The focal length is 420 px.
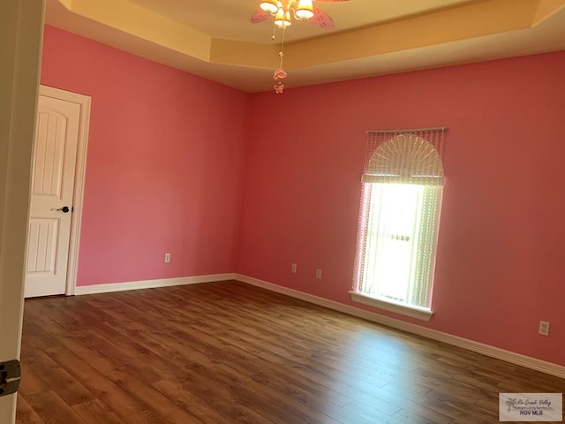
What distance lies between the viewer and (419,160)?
436 centimetres

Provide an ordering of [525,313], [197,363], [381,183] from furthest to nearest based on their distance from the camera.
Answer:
1. [381,183]
2. [525,313]
3. [197,363]

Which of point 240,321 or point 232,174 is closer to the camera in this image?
point 240,321

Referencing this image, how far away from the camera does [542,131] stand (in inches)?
145

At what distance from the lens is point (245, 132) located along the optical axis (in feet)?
20.4

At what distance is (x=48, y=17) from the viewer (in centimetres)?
395

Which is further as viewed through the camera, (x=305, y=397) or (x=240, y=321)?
(x=240, y=321)

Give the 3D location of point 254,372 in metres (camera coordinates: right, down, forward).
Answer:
(-0.20, 1.17, 3.05)

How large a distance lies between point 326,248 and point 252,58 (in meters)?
2.42

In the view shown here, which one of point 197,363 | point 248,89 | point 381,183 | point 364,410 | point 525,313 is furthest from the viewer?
point 248,89

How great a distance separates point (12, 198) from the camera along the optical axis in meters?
0.64

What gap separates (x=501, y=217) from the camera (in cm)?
388

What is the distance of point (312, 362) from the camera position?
3.33 metres

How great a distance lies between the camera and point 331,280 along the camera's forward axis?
511cm

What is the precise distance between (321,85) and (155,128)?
84.2 inches

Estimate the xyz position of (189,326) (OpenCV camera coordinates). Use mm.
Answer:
(-882, 1082, 3957)

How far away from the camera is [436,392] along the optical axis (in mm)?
2969

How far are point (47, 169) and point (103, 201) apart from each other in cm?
68

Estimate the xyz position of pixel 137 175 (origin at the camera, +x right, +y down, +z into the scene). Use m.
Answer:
(-1.74, -0.44, 5.01)

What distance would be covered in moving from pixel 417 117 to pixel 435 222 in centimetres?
114

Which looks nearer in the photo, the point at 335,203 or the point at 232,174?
the point at 335,203

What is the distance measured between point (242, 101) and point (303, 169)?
1.50 metres

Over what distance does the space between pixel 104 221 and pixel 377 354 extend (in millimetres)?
3286
